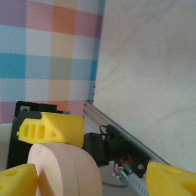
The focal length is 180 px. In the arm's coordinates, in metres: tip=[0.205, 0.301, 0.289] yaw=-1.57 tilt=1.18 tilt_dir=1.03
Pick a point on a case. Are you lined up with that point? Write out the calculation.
Case: pixel (67, 177)
Where the gripper would land if lowered vertically: (90, 172)
Offset right in the picture: about 0.005 m (as if seen from straight overhead; perspective puts the point's pixel left of the landing spot)
Offset up in the picture: about 0.001 m
Picture right, in the arm's axes = (cos(yaw), sin(yaw)) = (cos(-1.57), sin(-1.57)) = (0.001, -1.000)
Picture up, in the arm's axes = (-sin(yaw), cos(yaw)) = (1.000, 0.001)
Move = offset right * picture right + offset up * picture up = 0.005 * (0.001, -1.000) + 0.001 * (1.000, 0.001) = (0.001, -0.005) m
Target = tip + move = (0.205, 0.301) + (0.001, -0.005) = (0.206, 0.296) m
Distance to move = sqrt(0.001^2 + (-0.005)^2) = 0.005 m
Lined up (within 0.02 m)? 0.005 < 0.02, so yes
